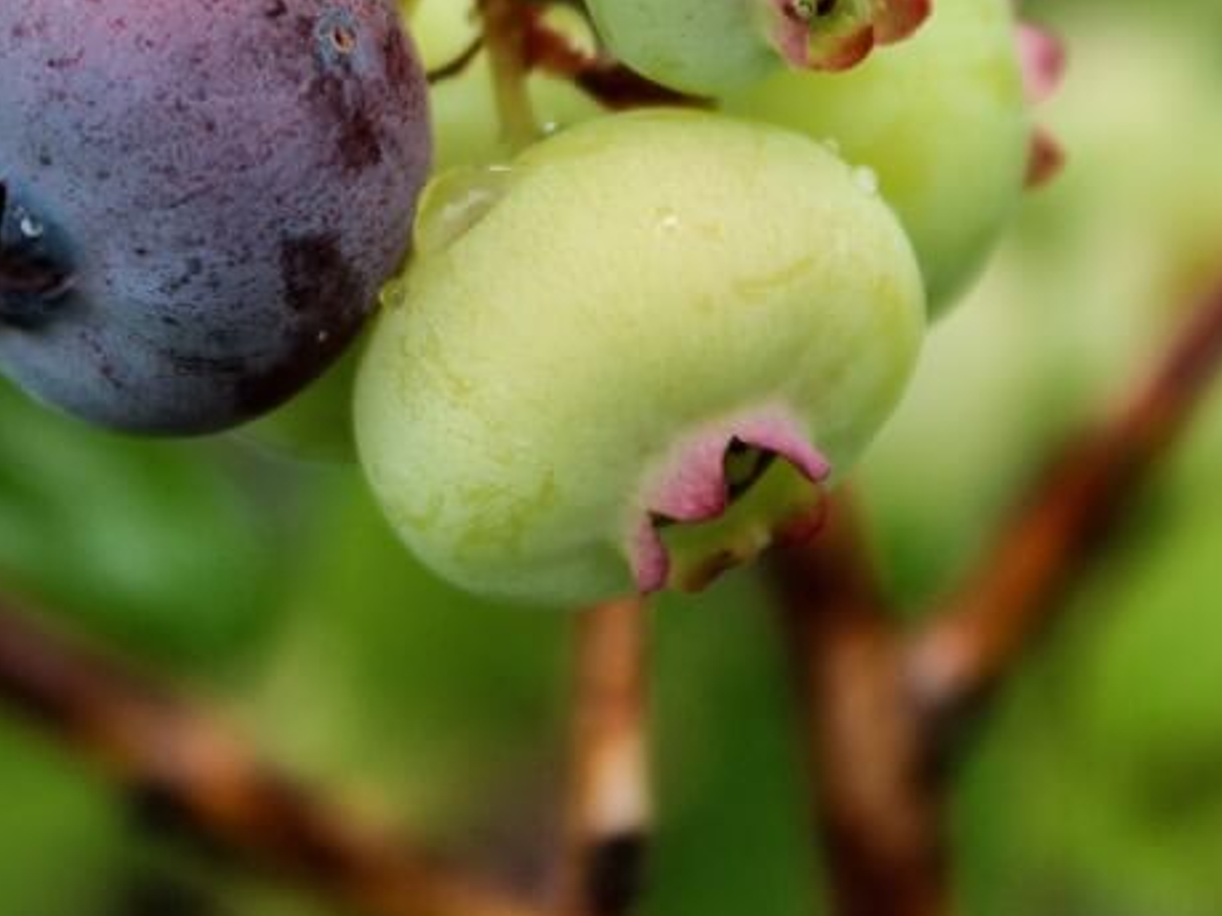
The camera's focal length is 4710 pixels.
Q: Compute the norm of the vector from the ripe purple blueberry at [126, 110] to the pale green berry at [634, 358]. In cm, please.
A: About 1.3 centimetres apart.
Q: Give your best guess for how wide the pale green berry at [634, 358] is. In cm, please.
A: That'd be about 1.3 centimetres.
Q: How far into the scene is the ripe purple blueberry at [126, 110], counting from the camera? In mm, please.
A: Around 101 millimetres.
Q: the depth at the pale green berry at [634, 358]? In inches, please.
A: That's 4.1 inches.
